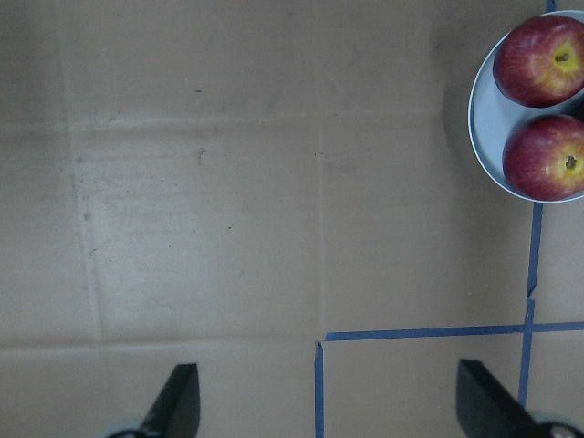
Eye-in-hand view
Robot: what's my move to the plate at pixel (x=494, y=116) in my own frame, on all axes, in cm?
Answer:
Right 19cm / up 14cm / forward 28cm.
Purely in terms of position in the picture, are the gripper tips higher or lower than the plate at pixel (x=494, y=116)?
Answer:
Lower.
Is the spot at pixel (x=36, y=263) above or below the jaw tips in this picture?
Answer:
Above.
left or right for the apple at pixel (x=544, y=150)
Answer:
Right.
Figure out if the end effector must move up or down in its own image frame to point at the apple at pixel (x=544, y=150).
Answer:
Up.
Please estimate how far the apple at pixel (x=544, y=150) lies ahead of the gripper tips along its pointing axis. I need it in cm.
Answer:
22cm.
